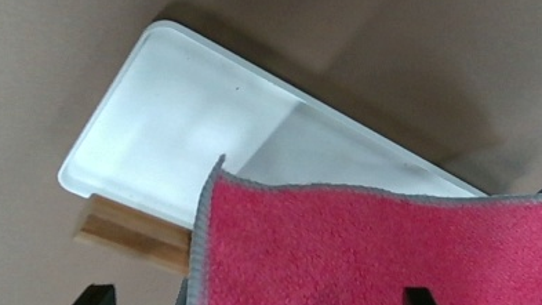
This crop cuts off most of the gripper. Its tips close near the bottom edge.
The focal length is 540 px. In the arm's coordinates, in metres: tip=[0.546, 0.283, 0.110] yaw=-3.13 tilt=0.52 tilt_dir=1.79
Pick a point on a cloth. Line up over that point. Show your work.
Cloth: pixel (388, 294)
Spot straight below the gripper: (258, 286)
Offset right in the picture ≈ 0.047 m
Offset up in the picture ≈ -0.027 m
Picture right, in the arm's axes = (cos(yaw), sin(yaw)) = (cos(-3.13), sin(-3.13)) = (-1.000, -0.012)
Picture up, in the arm's axes = (-sin(yaw), cos(yaw)) = (0.012, -1.000)
Move = offset right × picture right + offset up × picture up = 0.047 × (-1.000, -0.012) + (-0.027) × (0.012, -1.000) = (-0.047, 0.026) m
Target = tip + move = (0.546, 0.283) + (-0.047, 0.026) = (0.499, 0.309) m
Distance to move = √((-0.047)² + 0.026²) = 0.054 m
Lined up already (within 0.02 m)? 0.054 ≥ 0.02, so no
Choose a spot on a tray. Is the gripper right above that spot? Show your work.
Tray: pixel (193, 126)
Spot straight below the gripper: (258, 286)
Offset right in the picture ≈ -0.025 m
Offset up in the picture ≈ -0.015 m, after correcting for the viewing angle (in raw pixels, the point is above the landing spot)
Picture right, in the arm's axes = (cos(yaw), sin(yaw)) = (cos(-3.13), sin(-3.13)) = (-1.000, -0.012)
Picture up, in the arm's axes = (-sin(yaw), cos(yaw)) = (0.012, -1.000)
Move = offset right × picture right + offset up × picture up = -0.025 × (-1.000, -0.012) + (-0.015) × (0.012, -1.000) = (0.025, 0.015) m
Target = tip + move = (0.546, 0.283) + (0.025, 0.015) = (0.571, 0.298) m
Distance to move = √(0.025² + 0.015²) = 0.029 m
Lined up (within 0.02 m)? 0.029 ≥ 0.02, so no
